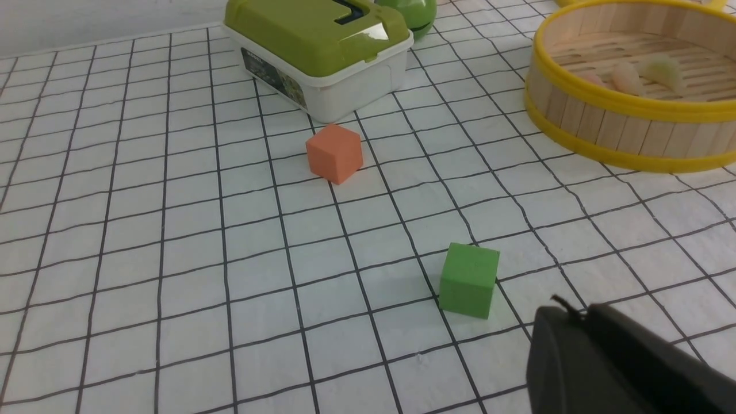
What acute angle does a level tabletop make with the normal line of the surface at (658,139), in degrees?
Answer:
1 deg
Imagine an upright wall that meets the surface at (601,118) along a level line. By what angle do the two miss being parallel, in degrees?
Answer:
1 deg
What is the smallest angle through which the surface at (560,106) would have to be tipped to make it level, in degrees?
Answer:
89 deg
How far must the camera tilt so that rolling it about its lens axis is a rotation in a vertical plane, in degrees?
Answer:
43 deg
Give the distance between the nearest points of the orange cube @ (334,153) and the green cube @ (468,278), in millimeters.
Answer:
138 mm
